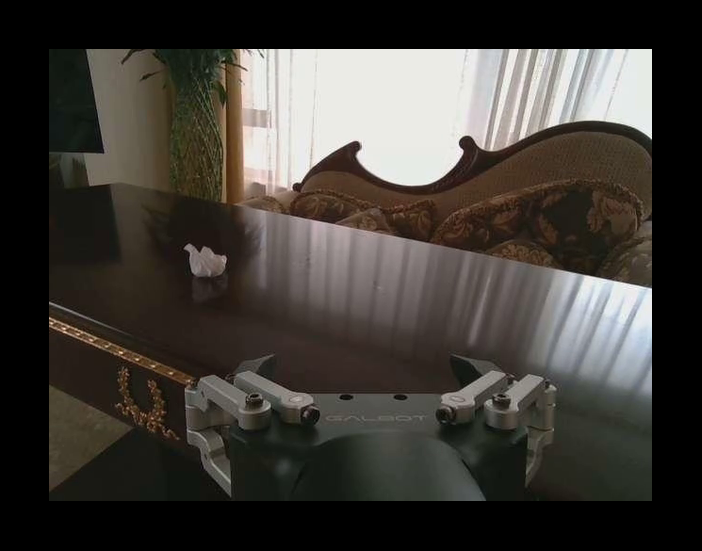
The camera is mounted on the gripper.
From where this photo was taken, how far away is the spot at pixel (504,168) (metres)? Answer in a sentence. The depth at the spot at pixel (504,168) is 1.66 metres.
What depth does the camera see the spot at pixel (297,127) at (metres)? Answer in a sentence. The depth of the spot at pixel (297,127) is 2.62 metres.
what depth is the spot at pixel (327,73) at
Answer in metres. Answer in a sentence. The spot at pixel (327,73) appears at a camera distance of 2.41 metres.
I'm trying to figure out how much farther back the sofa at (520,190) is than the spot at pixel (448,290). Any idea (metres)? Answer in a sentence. The range offset of the sofa at (520,190) beyond the spot at pixel (448,290) is 1.03 metres.
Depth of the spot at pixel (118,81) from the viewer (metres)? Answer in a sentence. From where the picture was taken, the spot at pixel (118,81) is about 2.41 metres away.
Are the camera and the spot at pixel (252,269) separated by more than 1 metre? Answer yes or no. No.
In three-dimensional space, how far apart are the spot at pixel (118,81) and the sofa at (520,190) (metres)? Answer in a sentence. The segment joining the spot at pixel (118,81) and the sofa at (520,190) has a length of 2.58 metres.
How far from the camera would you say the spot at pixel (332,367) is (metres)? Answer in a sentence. The spot at pixel (332,367) lies at roughly 0.31 metres from the camera.
